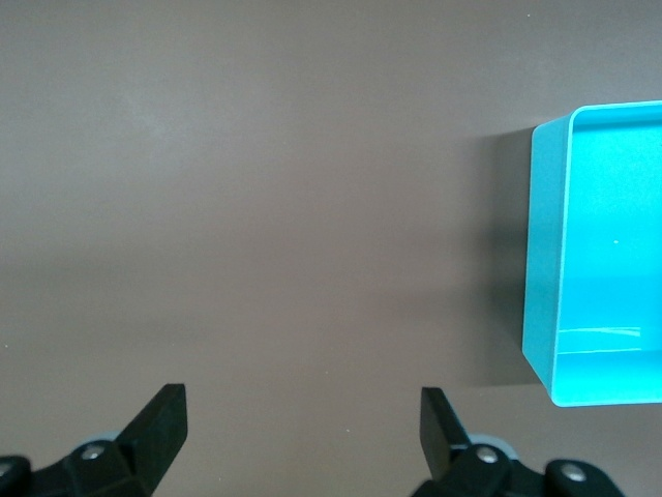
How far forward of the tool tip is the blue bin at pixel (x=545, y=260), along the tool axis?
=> Approx. 11.5 in.
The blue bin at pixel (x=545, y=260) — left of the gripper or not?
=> No.
